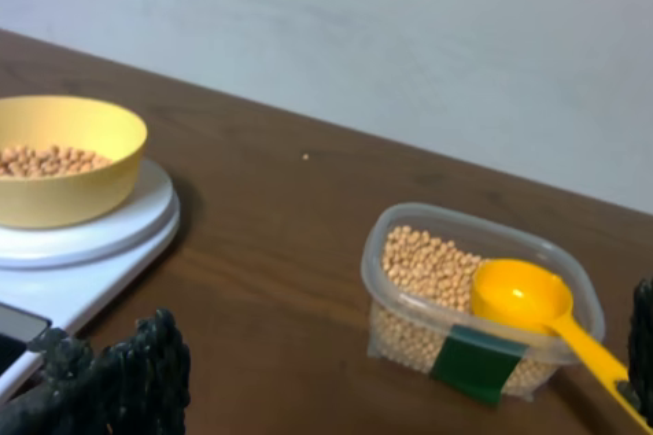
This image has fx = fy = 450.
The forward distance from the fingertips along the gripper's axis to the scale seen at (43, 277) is 14.5 cm.
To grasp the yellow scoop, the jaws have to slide right.
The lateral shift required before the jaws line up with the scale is 21.2 cm to the left.
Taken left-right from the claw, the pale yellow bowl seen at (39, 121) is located 26.4 cm to the left.
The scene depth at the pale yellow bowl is 32.6 cm.
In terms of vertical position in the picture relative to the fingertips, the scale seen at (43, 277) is further up.
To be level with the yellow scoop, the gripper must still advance 17.2 cm.
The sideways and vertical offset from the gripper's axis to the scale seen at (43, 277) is 21.2 cm to the left and 9.0 cm down.
